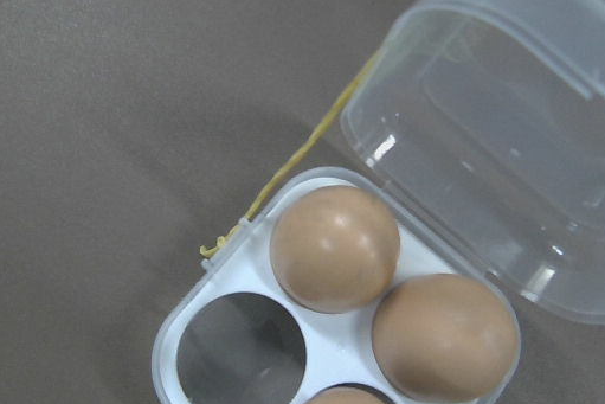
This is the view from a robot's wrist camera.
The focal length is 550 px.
- the egg located at (444, 333) width, estimated (cm): 4.6
- the egg located at (444, 333) distance from viewpoint (cm): 16.6
